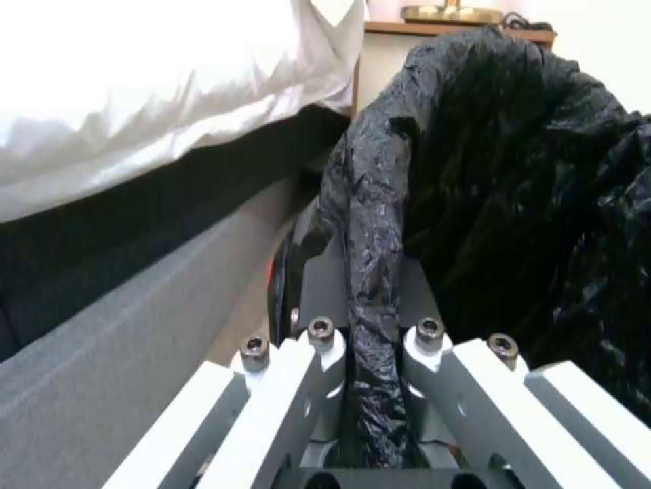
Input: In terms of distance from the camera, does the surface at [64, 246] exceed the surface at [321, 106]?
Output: no
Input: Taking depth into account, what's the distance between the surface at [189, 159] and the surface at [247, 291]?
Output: 13.1 in
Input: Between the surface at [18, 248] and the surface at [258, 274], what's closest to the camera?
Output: the surface at [18, 248]
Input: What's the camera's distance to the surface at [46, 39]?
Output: 10.0 in
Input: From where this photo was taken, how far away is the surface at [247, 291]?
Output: 29.9 in
